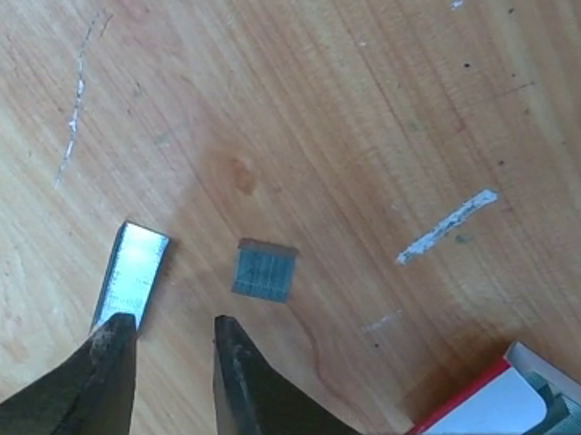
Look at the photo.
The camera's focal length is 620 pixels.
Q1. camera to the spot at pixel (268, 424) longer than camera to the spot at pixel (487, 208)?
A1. Nope.

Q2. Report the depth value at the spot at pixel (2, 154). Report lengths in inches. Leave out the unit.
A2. 5.9

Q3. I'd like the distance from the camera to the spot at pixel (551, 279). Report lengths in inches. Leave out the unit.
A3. 6.0

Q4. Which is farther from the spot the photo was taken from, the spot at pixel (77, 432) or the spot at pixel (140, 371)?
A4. spot at pixel (140, 371)

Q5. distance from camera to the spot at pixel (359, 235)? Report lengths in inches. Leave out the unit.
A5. 6.0

